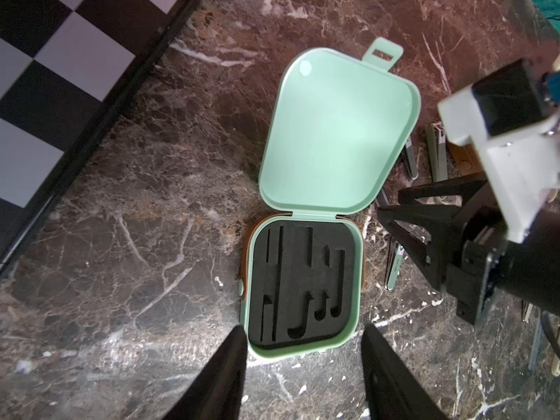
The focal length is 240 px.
> From the fingertips, how far forward (along the gripper axis) is the black-and-grey checkerboard seen at (x=27, y=91)? I need it in inches. Format: JSON
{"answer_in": 2.7}
> is the black-and-grey checkerboard seen at (x=27, y=91) more right than the gripper fingers
Format: JSON
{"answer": false}
